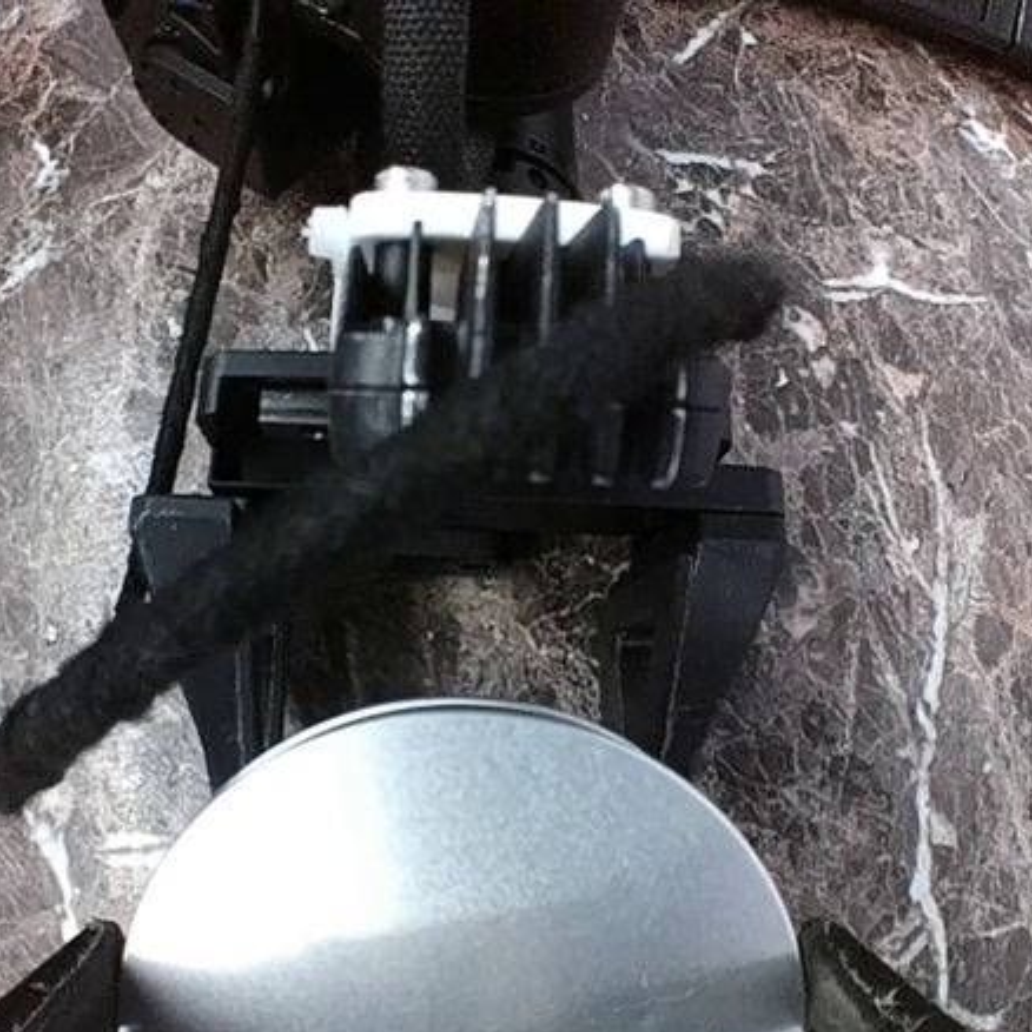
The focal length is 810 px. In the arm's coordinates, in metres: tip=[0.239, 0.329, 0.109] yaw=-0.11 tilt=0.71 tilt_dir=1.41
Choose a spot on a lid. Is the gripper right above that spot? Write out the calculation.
Lid: at (460, 931)
Where the gripper would land: (459, 976)
Gap right in the picture ≈ 0.000 m
Gap up in the picture ≈ 0.008 m
Picture right, in the arm's axes = (cos(yaw), sin(yaw)) = (cos(-0.11), sin(-0.11)) = (0.994, -0.110)
Picture up, in the arm's axes = (-sin(yaw), cos(yaw)) = (0.110, 0.994)
Move = gap right × picture right + gap up × picture up = 0.000 × (0.994, -0.110) + 0.008 × (0.110, 0.994) = (0.001, 0.008) m
Target = tip + move = (0.239, 0.329) + (0.001, 0.008) = (0.240, 0.337) m
Length of the move = √(0.001² + 0.008²) = 0.008 m
Lined up (within 0.02 m)? 0.008 < 0.02, so yes
